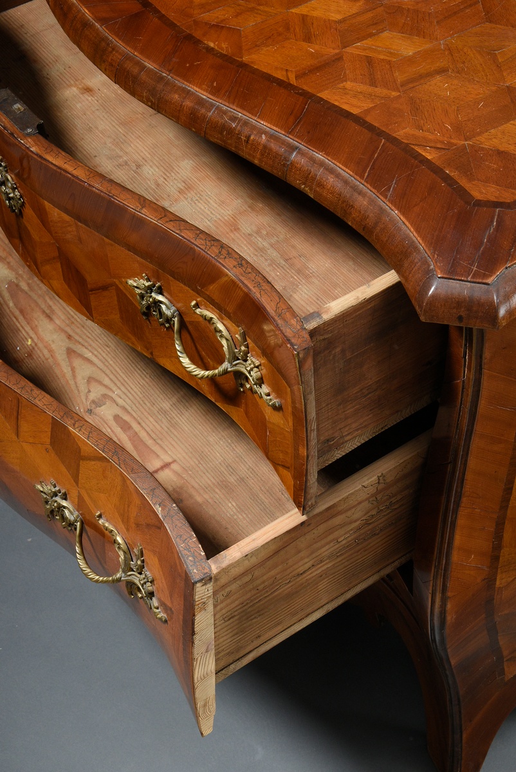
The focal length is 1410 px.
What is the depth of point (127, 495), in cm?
111.7
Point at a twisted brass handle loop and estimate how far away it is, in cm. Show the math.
Location: (222, 335)
Edge pixels: (128, 279), (280, 401)
Size in the image = √((280 − 128)² + (401 − 279)²) = 195 px
Real size ≈ 15.0 cm
Depth = focal length × real size / size in the image = 1410 × 15.0 / 195 = 108.5 cm
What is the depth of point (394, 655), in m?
1.534
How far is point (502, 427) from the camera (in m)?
1.129
